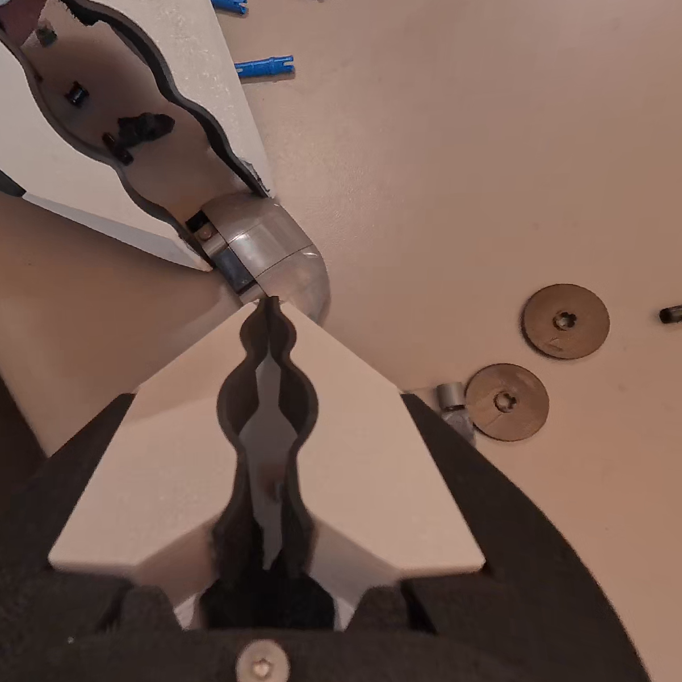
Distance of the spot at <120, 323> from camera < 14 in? Yes.
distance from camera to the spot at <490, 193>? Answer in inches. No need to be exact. About 7 in.
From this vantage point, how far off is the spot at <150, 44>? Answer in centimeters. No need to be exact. About 12 cm.
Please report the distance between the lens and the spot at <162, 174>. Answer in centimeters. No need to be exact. About 18 cm.
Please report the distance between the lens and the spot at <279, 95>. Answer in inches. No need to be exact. About 7 in.
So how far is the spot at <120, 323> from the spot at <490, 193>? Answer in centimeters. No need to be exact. About 14 cm.
